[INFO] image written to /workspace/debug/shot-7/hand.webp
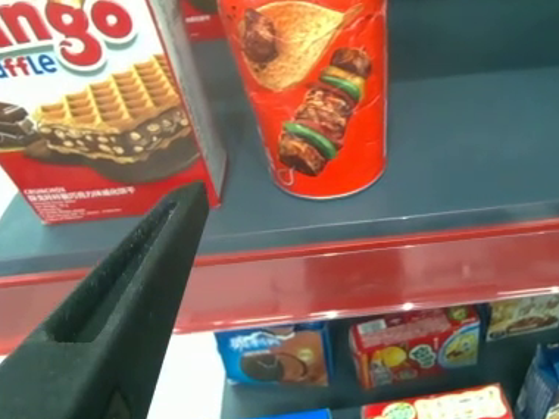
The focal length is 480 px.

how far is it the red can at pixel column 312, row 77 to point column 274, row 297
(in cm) 10.4
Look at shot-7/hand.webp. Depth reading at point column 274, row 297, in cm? 23.5
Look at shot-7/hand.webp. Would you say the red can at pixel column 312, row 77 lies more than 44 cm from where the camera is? no
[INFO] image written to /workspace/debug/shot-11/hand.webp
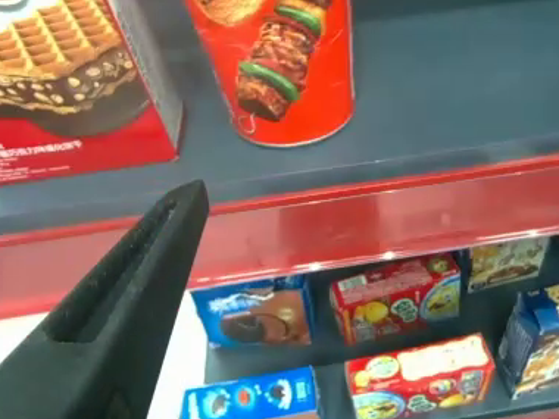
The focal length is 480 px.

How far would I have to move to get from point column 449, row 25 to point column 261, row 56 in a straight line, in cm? 14.6
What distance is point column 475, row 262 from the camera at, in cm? 55.8
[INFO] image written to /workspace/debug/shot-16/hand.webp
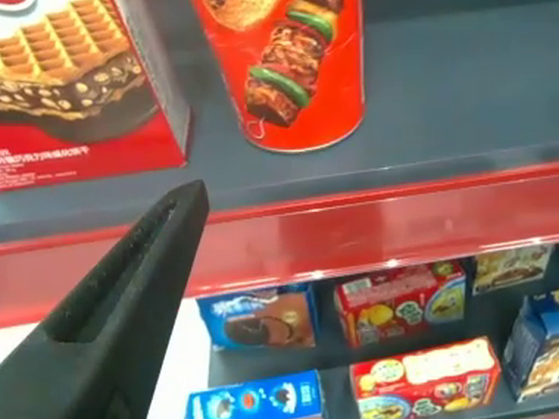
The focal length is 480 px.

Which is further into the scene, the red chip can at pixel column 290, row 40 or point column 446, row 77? point column 446, row 77
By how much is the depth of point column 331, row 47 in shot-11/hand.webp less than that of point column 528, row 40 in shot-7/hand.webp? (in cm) 12.9
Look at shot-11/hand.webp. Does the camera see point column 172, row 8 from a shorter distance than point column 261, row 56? no
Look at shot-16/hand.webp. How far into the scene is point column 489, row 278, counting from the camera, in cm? 57.0
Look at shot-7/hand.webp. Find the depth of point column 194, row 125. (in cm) 23.1
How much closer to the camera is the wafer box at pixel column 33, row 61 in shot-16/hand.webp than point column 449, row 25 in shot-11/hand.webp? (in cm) 9.0
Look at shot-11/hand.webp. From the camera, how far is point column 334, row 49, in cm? 21.2
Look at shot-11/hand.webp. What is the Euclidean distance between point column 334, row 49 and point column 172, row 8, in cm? 17.8
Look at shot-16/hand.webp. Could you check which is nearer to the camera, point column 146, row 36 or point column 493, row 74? point column 146, row 36
